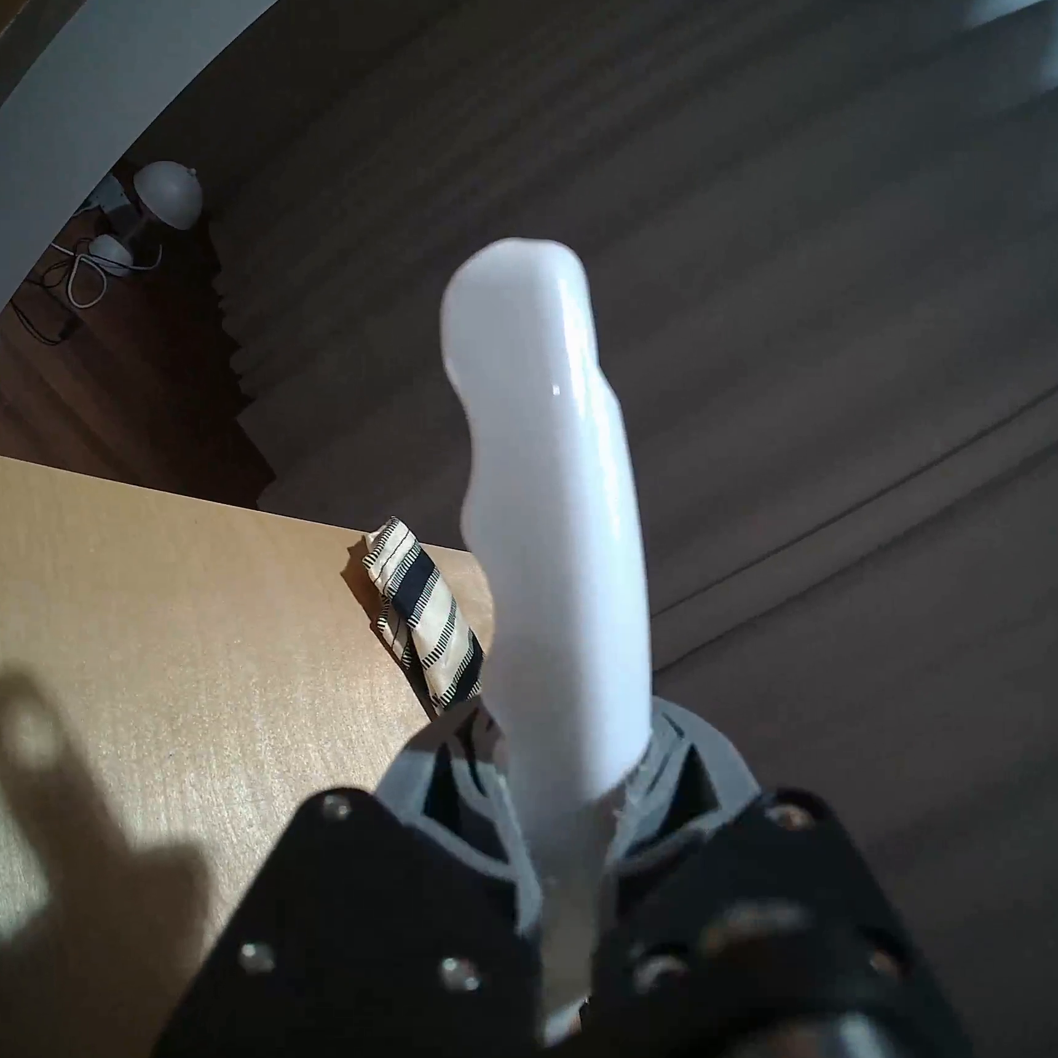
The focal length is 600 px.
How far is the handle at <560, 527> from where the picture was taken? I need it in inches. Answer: Approximately 3.4 inches.
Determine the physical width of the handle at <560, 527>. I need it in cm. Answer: Approximately 2.5 centimeters.
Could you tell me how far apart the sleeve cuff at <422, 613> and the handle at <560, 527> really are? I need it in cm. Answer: Approximately 22.2 centimeters.
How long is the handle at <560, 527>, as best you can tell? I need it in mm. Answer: Approximately 87 millimeters.
